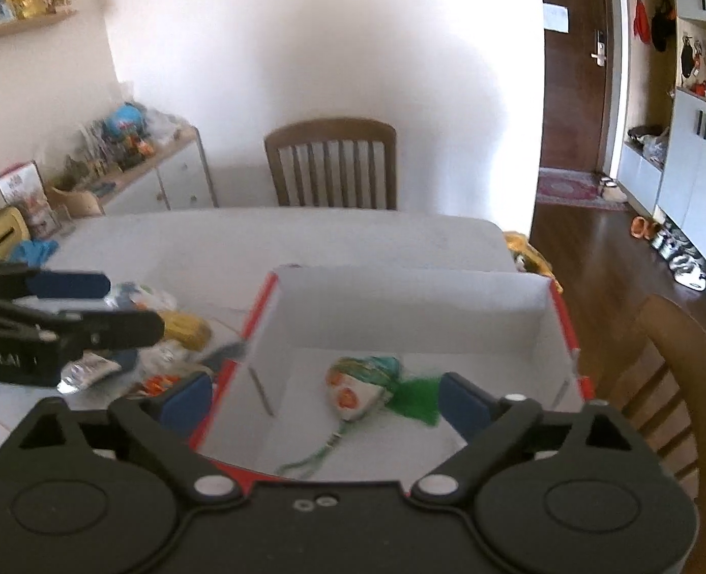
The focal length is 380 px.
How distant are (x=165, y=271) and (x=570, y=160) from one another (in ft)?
9.982

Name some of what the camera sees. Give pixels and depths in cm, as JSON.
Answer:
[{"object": "sideboard", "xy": [153, 170], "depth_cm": 108.3}, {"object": "yellow packet", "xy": [183, 331], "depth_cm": 42.9}]

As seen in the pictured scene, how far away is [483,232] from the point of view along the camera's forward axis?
60.6cm

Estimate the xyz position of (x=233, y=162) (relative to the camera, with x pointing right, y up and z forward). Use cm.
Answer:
(-47.0, 49.7, 140.0)

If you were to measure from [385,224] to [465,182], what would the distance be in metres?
0.806

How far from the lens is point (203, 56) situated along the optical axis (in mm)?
1126

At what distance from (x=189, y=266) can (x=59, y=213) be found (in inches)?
22.05

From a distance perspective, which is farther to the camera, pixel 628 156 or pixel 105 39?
pixel 628 156

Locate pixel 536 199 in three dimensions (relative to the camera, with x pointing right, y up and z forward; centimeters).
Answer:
(124.3, 58.2, 229.2)

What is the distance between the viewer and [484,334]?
0.383 metres

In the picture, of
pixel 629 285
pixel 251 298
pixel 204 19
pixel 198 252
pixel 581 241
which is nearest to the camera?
pixel 251 298

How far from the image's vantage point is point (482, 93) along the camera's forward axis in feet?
3.601

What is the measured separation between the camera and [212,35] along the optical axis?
107.1cm

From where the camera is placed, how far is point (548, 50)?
207.4 centimetres

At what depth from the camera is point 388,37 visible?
1030 mm

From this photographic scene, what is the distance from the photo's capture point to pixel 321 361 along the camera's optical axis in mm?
414

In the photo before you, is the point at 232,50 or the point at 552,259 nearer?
the point at 232,50

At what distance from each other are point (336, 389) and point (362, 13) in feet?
3.821
